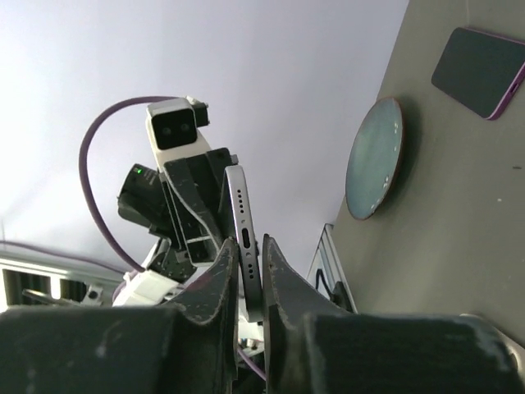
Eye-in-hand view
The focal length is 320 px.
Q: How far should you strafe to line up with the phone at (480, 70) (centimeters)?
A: right by 23.9
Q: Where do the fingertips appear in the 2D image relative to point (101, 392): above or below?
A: above
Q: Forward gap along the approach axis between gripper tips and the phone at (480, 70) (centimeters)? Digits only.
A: 24.5
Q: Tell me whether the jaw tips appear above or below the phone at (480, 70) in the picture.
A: below
